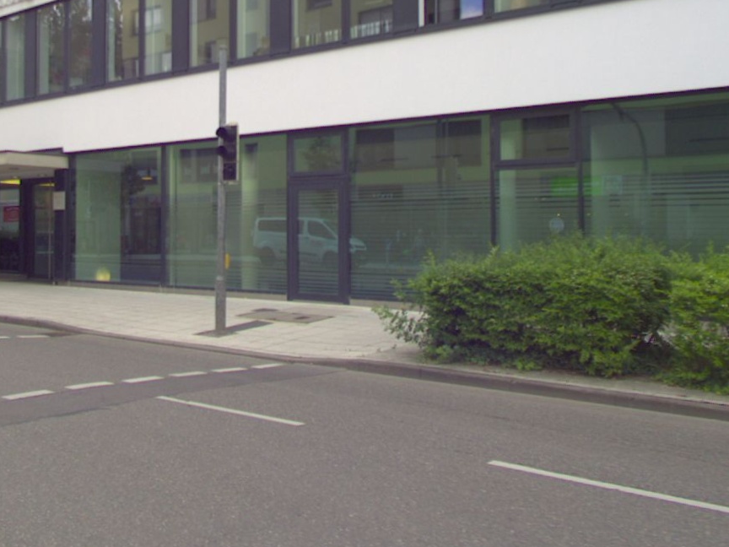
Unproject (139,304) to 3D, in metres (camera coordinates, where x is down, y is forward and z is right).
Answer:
(0.58, 15.39, -4.19)

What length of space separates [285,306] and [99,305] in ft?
11.3

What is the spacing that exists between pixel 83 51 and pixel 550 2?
14850mm

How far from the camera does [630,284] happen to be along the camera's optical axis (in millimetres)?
9208

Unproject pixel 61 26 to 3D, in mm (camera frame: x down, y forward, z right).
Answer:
(-6776, 22369, -8525)

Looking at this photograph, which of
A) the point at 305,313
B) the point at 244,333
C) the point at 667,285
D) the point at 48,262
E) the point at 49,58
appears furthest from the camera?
the point at 48,262

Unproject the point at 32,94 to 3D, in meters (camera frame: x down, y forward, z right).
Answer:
(-4.38, 19.99, -8.35)

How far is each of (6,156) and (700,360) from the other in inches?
574

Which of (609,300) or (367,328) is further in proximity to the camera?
(367,328)

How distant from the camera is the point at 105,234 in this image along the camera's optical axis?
63439 millimetres

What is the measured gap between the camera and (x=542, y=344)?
9.88m

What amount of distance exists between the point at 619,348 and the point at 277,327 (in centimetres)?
510

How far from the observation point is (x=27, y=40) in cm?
2005

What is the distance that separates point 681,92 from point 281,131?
6857 mm

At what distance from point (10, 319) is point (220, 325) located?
3947 mm

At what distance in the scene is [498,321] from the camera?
9733 mm

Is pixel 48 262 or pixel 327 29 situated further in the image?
pixel 48 262

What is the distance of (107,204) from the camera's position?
55337mm

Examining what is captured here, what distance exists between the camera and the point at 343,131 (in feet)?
50.3

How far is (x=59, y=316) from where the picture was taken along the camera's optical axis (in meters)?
13.6

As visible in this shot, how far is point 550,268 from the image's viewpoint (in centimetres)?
955

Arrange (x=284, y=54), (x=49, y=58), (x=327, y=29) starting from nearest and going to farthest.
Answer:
(x=284, y=54) < (x=327, y=29) < (x=49, y=58)

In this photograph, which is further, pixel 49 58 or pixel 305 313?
pixel 49 58
